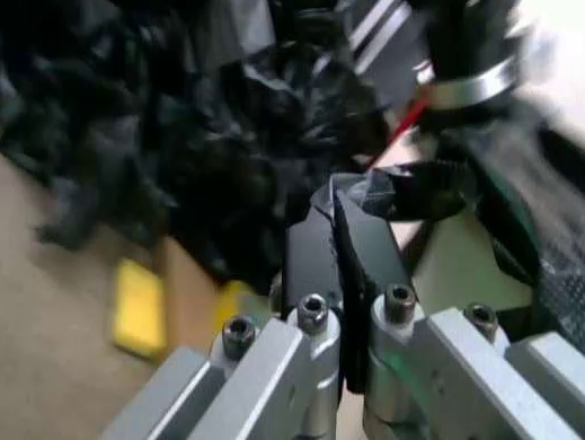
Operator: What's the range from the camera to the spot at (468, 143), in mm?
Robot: Depth: 196mm.
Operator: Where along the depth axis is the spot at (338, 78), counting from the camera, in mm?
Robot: It's roughly 785mm from the lens.
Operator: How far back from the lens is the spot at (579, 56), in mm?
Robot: Roughly 571mm from the viewpoint.
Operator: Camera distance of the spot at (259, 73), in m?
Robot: About 0.70m from the camera.
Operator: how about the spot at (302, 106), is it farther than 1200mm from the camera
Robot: no
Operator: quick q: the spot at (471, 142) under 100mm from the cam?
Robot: no
